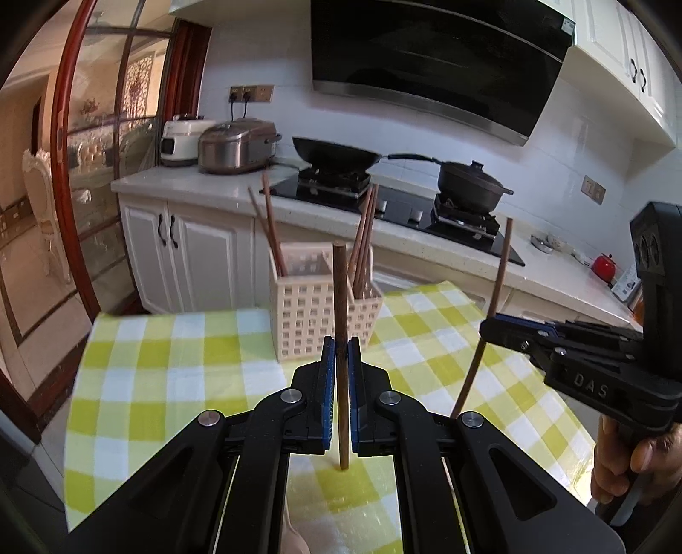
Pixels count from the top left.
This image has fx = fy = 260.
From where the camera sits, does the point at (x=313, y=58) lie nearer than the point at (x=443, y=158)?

yes

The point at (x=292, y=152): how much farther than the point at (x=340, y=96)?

~7 inches

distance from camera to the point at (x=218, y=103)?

~41 inches

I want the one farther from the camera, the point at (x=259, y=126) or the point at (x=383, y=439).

the point at (x=259, y=126)

